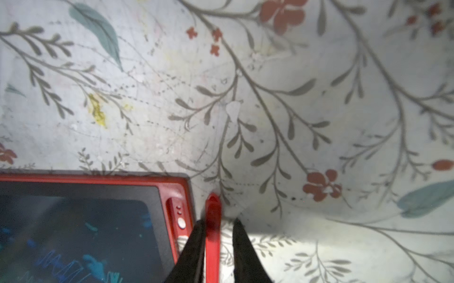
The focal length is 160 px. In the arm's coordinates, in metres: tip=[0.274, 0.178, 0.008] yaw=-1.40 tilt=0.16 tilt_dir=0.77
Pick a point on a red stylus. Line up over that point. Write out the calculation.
Red stylus: pixel (213, 216)
Where the gripper would land: (221, 229)
Error right in the image ≈ -0.004 m
Error up in the image ≈ 0.011 m
Image right, in the arm's axes = (cos(yaw), sin(yaw)) = (cos(-1.40), sin(-1.40)) = (0.170, -0.985)
Image up, in the arm's axes = (-sin(yaw), cos(yaw)) = (0.985, 0.170)
Move = error right * image right + error up * image up = -0.004 * (0.170, -0.985) + 0.011 * (0.985, 0.170) = (0.010, 0.006) m
Goal = tip + move = (0.274, 0.178) + (0.010, 0.006) = (0.284, 0.184) m
Distance to move = sqrt(0.010^2 + 0.006^2) = 0.012 m
Lined up before the move (within 0.02 m)? 0.012 < 0.02, so yes
